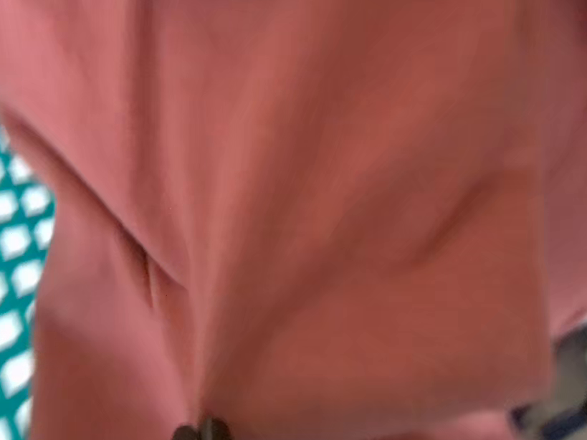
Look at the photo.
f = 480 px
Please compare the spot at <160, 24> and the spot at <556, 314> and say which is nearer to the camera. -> the spot at <160, 24>
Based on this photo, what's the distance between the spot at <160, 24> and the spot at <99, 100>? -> 0.023 meters
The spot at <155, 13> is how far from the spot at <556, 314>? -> 0.112 meters
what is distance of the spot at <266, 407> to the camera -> 0.098 meters
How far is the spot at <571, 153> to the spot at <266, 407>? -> 0.081 meters
